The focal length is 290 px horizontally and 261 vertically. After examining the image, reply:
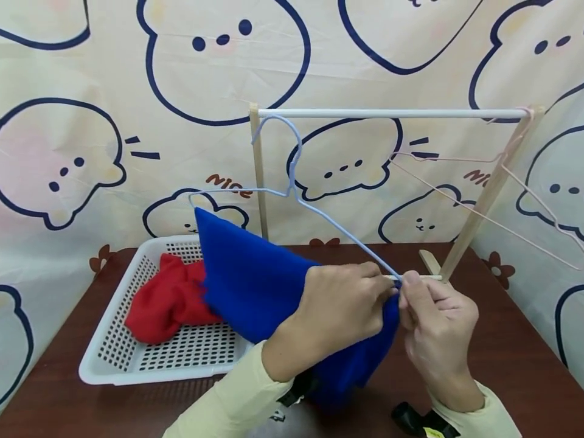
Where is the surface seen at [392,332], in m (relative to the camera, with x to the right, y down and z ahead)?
(0.125, 0.157, 0.360)

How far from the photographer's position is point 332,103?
1.804 feet

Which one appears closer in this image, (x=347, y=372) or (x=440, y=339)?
(x=440, y=339)

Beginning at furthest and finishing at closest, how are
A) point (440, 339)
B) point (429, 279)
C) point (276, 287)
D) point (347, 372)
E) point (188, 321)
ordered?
1. point (188, 321)
2. point (276, 287)
3. point (347, 372)
4. point (429, 279)
5. point (440, 339)

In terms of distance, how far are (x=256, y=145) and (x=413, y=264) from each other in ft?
1.87

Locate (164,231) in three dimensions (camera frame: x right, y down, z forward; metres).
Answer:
(-0.325, 0.036, 0.749)

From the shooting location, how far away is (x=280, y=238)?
2.616 ft

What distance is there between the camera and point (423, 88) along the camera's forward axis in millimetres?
555

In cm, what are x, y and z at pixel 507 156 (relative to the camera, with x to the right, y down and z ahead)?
(36.1, -11.7, 47.8)

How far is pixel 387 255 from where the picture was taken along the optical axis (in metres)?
0.81

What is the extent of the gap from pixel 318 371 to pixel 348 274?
12.8 centimetres

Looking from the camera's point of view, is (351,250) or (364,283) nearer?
(364,283)

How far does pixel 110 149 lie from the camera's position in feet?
2.02

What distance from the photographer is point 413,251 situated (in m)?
0.82

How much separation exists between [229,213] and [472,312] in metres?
0.57

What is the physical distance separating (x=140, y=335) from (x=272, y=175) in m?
0.44

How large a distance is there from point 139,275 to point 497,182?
726mm

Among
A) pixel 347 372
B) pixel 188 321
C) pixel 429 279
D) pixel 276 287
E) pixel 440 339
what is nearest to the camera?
pixel 440 339

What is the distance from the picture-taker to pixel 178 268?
64.3 cm

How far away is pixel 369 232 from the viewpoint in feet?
2.58

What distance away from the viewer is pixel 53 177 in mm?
554

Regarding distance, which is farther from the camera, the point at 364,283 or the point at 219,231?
the point at 219,231

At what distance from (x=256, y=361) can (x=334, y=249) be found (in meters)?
0.56
